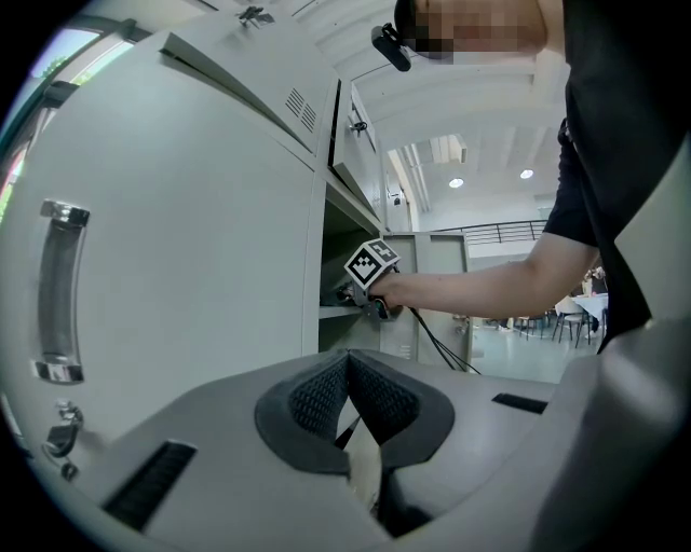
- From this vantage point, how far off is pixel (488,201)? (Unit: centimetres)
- 367.0 centimetres, roughly.
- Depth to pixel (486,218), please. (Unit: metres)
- Looks like 3.761 metres.
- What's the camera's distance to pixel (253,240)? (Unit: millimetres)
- Looks like 140 millimetres.
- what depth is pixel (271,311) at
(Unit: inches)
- 6.1 inches or so.
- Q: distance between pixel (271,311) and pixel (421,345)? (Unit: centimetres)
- approx 40.1 centimetres
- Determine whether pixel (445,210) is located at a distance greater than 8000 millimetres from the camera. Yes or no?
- no
